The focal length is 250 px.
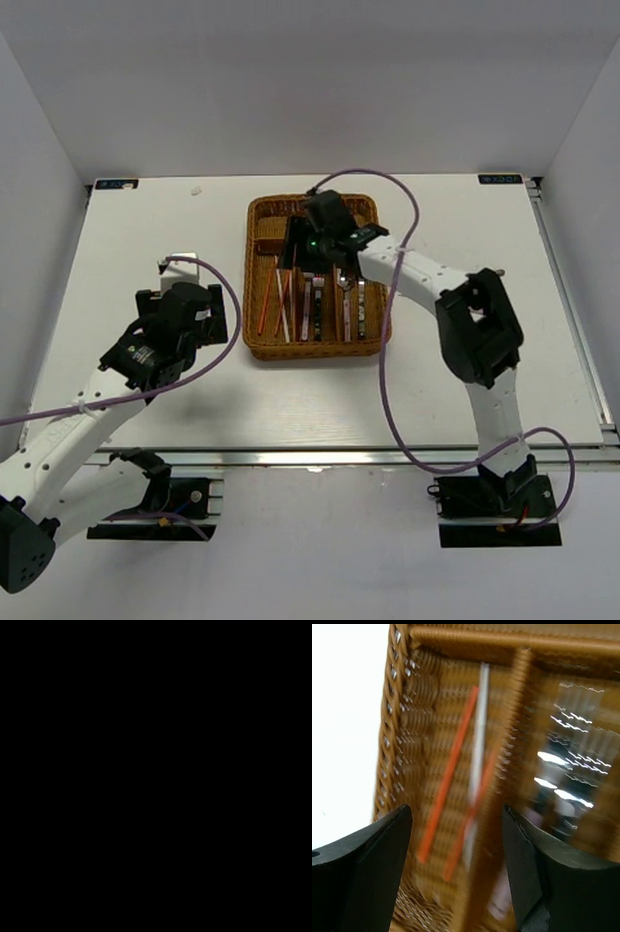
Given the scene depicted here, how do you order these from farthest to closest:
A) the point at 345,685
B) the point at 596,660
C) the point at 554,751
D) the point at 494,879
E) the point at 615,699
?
the point at 345,685 → the point at 494,879 → the point at 554,751 → the point at 615,699 → the point at 596,660

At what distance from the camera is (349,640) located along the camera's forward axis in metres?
0.29

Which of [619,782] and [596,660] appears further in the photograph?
[619,782]

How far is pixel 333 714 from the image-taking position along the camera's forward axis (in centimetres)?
32.3

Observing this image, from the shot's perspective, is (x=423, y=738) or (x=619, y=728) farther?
(x=423, y=738)

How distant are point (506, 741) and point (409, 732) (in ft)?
0.31

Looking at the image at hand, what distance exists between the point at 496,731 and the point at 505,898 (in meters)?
0.15

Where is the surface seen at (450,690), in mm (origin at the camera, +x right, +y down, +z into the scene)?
(-14, -77, 225)

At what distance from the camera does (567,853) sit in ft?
0.25

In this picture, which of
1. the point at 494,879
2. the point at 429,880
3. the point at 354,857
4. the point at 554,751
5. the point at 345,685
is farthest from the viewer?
the point at 345,685

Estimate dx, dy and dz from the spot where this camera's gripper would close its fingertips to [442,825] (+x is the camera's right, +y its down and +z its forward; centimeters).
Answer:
(-1.8, 2.9, 10.7)

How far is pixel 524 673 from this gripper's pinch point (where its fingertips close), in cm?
9.2

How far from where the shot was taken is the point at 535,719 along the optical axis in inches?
7.54

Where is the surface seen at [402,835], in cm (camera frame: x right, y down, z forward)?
(-3.2, 2.9, 12.7)

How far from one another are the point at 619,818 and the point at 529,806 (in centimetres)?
6.5

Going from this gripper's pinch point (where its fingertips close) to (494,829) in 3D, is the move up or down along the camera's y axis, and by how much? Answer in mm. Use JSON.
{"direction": "down", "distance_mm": 20}

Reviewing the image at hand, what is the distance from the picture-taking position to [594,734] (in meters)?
0.18

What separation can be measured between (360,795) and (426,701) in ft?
0.57

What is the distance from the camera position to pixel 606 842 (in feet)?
0.61

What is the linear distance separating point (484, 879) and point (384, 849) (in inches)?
5.20

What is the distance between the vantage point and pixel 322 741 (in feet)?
1.13

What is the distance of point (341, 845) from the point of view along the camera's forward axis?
8.4cm

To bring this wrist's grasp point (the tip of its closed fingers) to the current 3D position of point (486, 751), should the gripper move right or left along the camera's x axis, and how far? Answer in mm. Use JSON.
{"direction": "right", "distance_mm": 24}

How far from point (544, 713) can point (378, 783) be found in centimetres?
14.8

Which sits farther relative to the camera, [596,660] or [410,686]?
[410,686]

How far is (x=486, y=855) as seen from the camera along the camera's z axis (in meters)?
0.20

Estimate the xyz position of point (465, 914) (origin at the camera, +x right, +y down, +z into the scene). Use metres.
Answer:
(-0.001, 0.110, 0.199)
